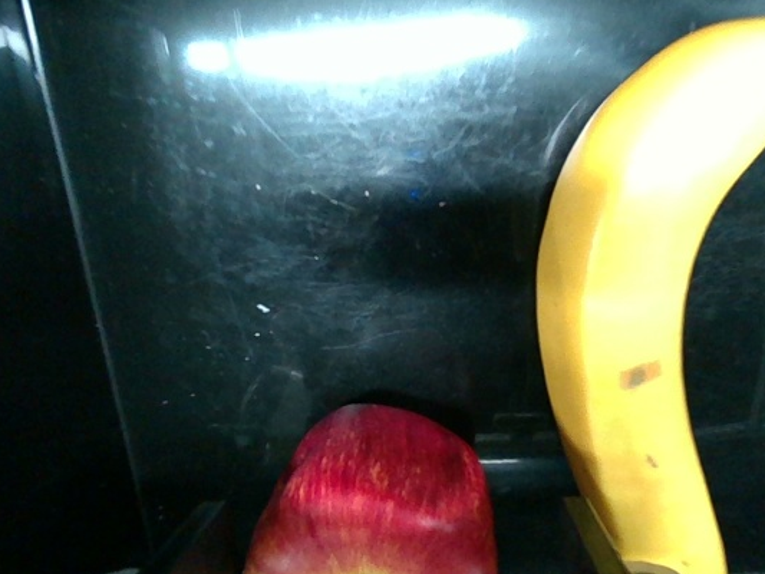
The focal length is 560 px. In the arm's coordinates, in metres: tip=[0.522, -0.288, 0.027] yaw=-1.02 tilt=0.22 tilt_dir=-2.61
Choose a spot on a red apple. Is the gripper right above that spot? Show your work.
Red apple: pixel (369, 540)
Going straight down, the gripper lands at: (398, 512)
Error right in the picture ≈ -0.005 m
Error up in the picture ≈ 0.013 m, after correcting for the viewing angle (in raw pixels, the point is below the landing spot)
Picture right, in the arm's axes = (cos(yaw), sin(yaw)) = (cos(-1.02), sin(-1.02)) = (0.523, -0.852)
Picture up, in the arm's axes = (-sin(yaw), cos(yaw)) = (0.852, 0.523)
Move = error right × picture right + error up × picture up = -0.005 × (0.523, -0.852) + 0.013 × (0.852, 0.523) = (0.008, 0.011) m
Goal = tip + move = (0.522, -0.288) + (0.008, 0.011) = (0.530, -0.277) m
Distance to move = √(0.008² + 0.011²) = 0.014 m
Lined up (within 0.02 m)? 0.014 < 0.02, so yes
